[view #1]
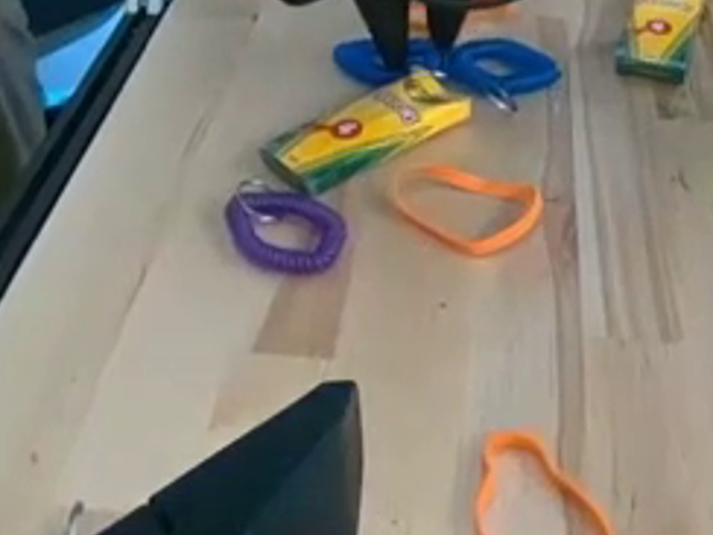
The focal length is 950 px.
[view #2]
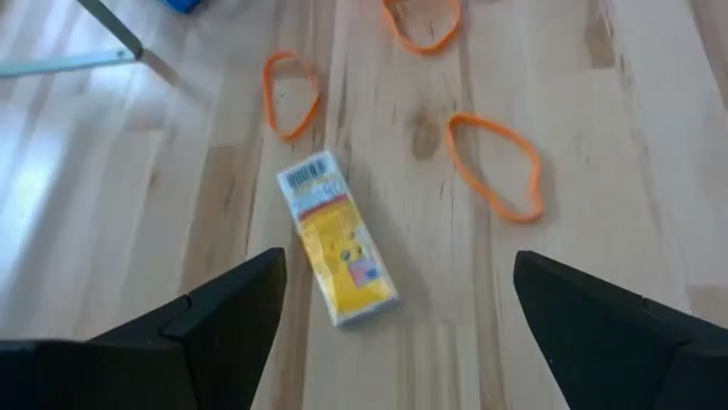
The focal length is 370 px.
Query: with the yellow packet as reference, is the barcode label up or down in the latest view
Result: up
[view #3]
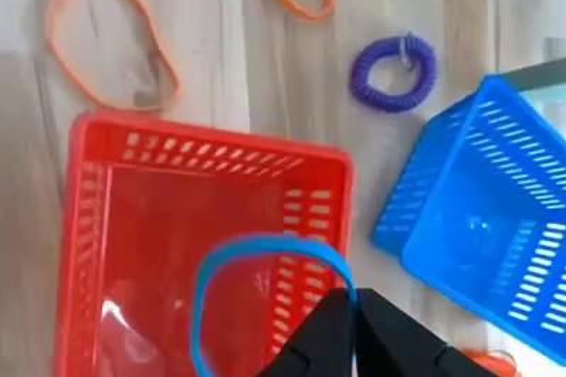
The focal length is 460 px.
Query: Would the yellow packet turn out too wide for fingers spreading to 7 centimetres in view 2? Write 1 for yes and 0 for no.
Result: 0
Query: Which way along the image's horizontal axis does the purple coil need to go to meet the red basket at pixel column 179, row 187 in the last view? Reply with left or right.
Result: left
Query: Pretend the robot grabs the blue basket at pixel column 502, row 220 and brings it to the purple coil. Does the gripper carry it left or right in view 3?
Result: left
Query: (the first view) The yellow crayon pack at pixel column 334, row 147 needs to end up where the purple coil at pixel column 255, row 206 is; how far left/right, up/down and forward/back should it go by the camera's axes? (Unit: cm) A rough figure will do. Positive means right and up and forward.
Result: -3, -3, -2
